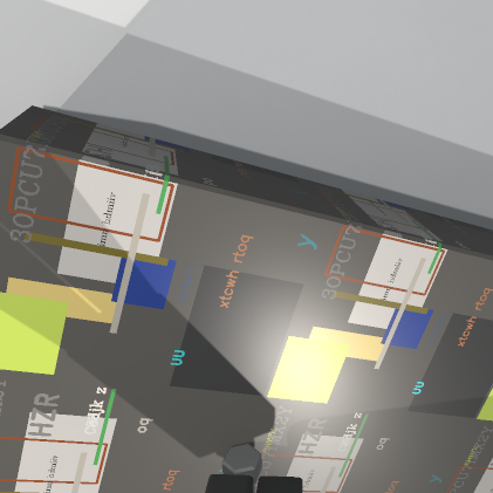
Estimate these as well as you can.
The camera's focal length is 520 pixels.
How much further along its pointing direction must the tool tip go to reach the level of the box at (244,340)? roughly 0.7 centimetres
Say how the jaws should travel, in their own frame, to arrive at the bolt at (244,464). 0.3 centimetres left, 0.4 centimetres up, 0.2 centimetres forward
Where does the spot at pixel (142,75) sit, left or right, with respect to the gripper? left
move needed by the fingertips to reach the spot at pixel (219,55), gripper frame 0.9 centimetres left, 8.9 centimetres up, 3.2 centimetres forward
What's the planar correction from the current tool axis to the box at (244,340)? 0.2 centimetres left, 3.3 centimetres up
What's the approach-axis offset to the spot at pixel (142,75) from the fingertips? roughly 2.8 centimetres
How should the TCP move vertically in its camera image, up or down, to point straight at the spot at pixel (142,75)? up
